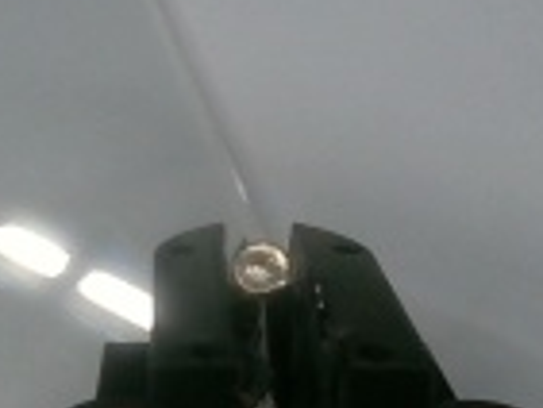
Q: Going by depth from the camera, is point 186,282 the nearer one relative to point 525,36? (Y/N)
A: Y
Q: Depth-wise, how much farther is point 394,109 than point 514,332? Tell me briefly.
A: My estimate is 28 millimetres.
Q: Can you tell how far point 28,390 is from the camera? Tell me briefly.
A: Roughly 143 millimetres from the viewpoint.
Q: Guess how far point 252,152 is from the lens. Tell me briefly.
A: Depth: 171 millimetres.
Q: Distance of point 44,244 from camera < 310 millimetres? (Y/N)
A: Y
